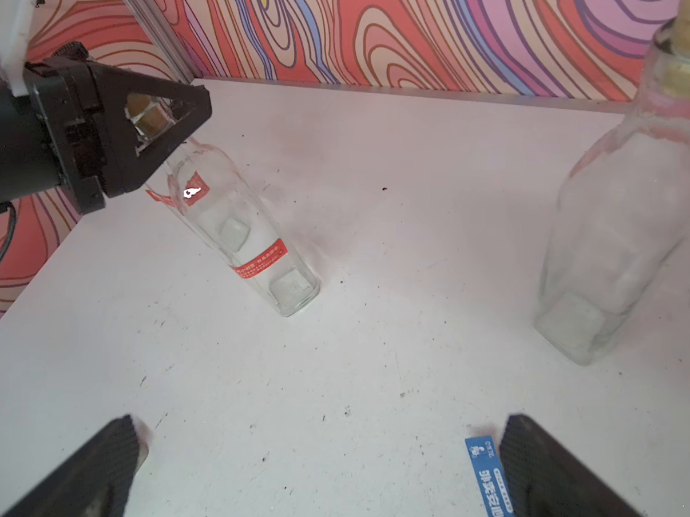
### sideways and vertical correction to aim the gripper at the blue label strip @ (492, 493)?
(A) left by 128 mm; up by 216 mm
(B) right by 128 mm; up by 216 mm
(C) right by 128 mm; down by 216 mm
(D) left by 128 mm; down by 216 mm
C

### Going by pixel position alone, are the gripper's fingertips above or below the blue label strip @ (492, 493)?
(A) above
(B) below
A

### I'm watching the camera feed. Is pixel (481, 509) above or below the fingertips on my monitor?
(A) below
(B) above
A

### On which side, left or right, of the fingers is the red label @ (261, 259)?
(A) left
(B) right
A

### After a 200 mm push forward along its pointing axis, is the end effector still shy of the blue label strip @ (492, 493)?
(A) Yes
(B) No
B

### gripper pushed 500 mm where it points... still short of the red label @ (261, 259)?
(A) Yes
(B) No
B

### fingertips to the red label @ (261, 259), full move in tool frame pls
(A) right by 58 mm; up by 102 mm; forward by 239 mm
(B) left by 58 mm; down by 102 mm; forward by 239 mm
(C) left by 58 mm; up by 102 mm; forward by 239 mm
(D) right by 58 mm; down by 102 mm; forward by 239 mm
B

